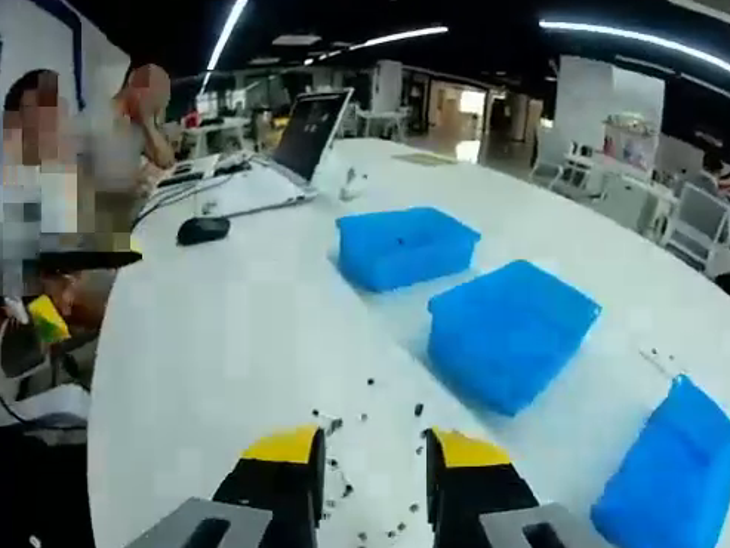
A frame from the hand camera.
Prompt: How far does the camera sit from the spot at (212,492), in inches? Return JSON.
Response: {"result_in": 6.2}

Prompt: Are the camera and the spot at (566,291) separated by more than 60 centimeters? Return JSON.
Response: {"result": false}

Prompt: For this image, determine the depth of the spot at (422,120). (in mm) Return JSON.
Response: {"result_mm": 4443}

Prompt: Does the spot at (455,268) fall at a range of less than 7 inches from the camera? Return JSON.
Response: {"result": false}

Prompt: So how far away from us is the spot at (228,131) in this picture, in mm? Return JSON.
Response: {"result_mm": 4501}

